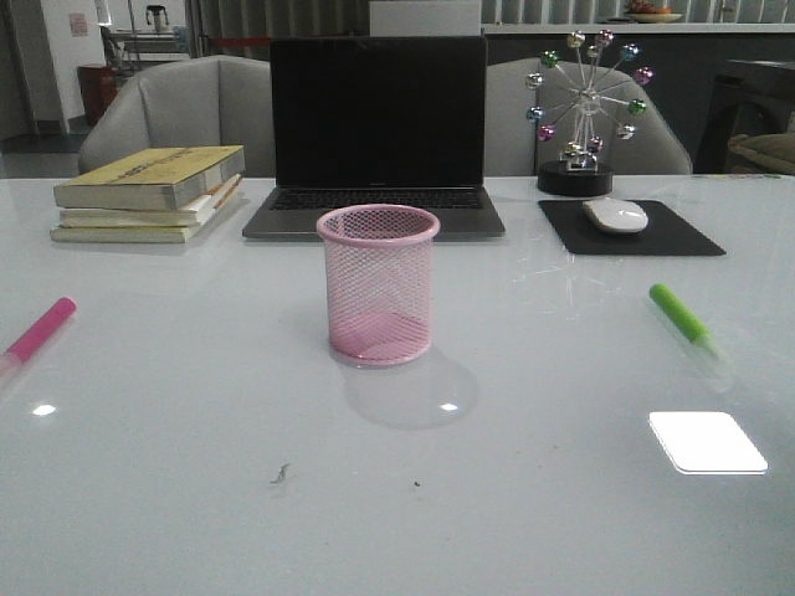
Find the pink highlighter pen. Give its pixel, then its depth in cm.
(63, 308), 51.3 cm
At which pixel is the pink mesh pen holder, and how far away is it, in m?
(379, 253), 0.413 m
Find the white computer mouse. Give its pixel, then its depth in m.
(608, 214), 0.706 m
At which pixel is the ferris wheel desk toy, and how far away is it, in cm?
(574, 170), 87.7 cm
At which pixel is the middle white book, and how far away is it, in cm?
(189, 215), 69.7 cm
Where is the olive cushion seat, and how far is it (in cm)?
(775, 152), 156.1 cm
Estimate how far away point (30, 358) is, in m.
0.451
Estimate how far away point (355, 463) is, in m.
0.356
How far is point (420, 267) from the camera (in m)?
0.434
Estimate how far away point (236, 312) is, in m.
0.540
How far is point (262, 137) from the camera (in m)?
1.223
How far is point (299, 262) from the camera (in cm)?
65.1
